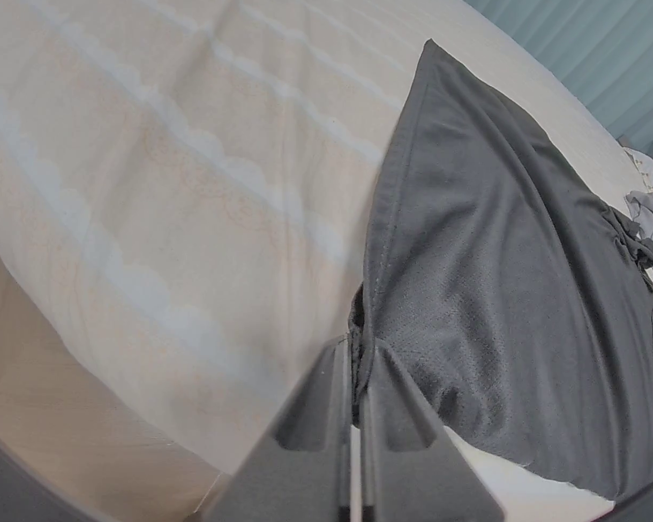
Q1. What's the straight distance from pixel <193, 275> over to pixel <217, 287>? Measure in centimetres.
A1. 1.2cm

Q2. Judge whether pixel <187, 180> lies more than 20cm away from the camera.
A2. no

Q3. Pixel <216, 122> vs pixel <217, 287>: is the first one nearer the camera?
A3. no

Q4. Which one is closer up, pixel <118, 195> or pixel <400, 171>?
A4. pixel <118, 195>

Q5. Ranking pixel <484, 236> and pixel <193, 275> by distance from the camera, which comes out farther?
A5. pixel <484, 236>

